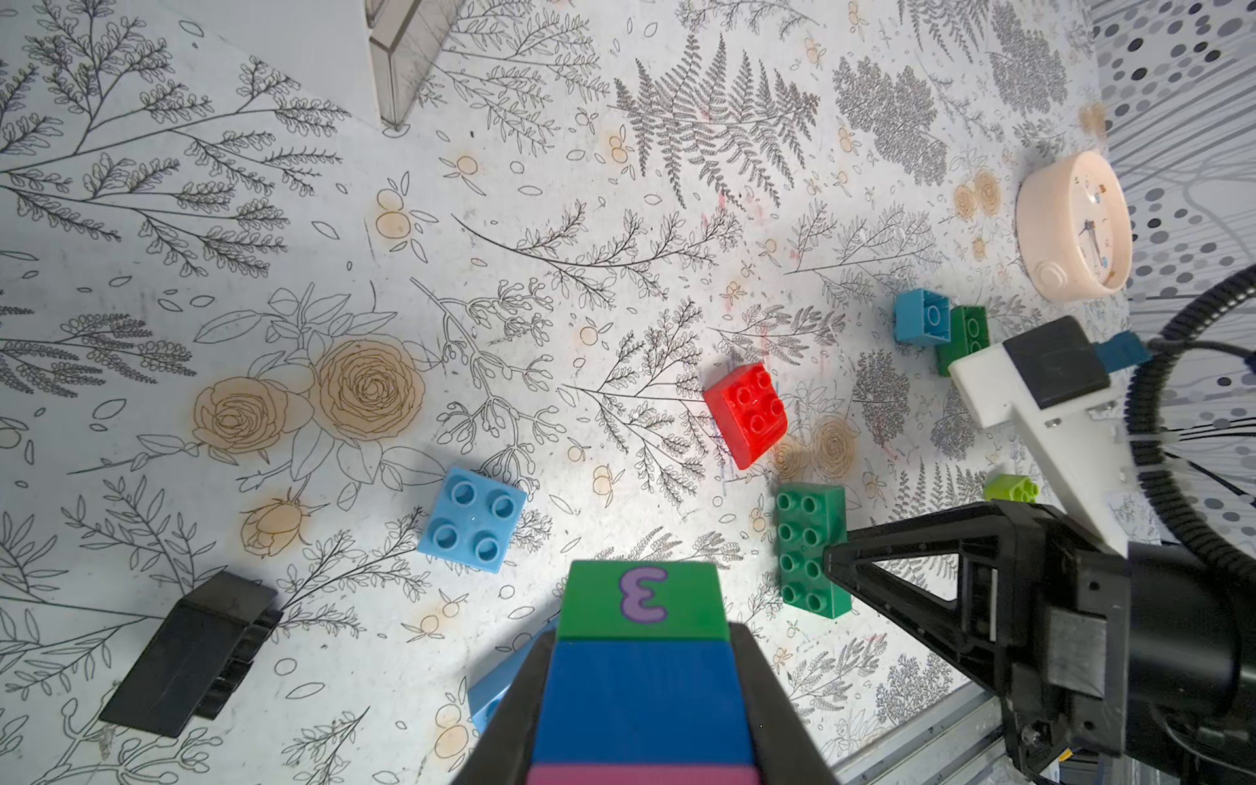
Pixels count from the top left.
Operator: depth from camera for the black brick at x=197, y=652
Reply in plain English.
Robot: Looks like 12.8 cm.
Operator: How wide is the black brick at x=197, y=652, so I know how far to open the claw? Reply in plain English.
Robot: Just about 2.9 cm.
Operator: Please work out how wide the light blue square brick at x=472, y=521 is. Reply in plain English.
Robot: 3.2 cm, roughly.
Operator: How far does the camera sit from the light blue square brick at x=472, y=521? Reply in plain English.
Robot: Around 17.3 cm.
